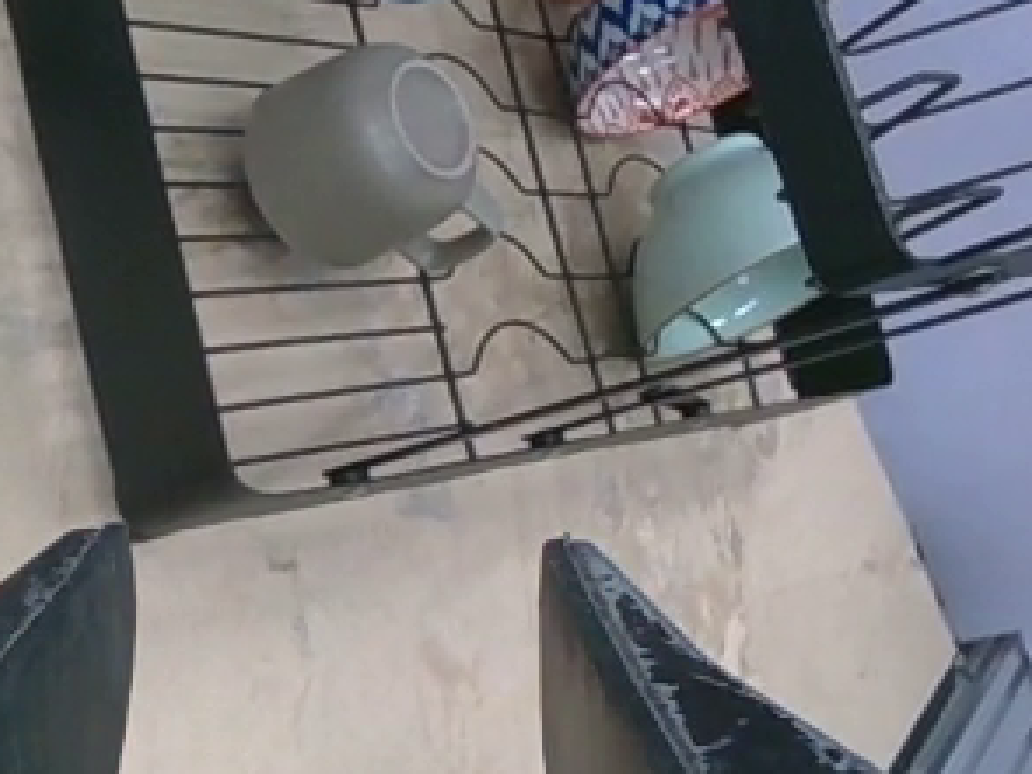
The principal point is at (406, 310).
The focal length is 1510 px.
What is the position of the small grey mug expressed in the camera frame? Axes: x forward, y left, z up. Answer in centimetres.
(46.4, 1.4, 4.8)
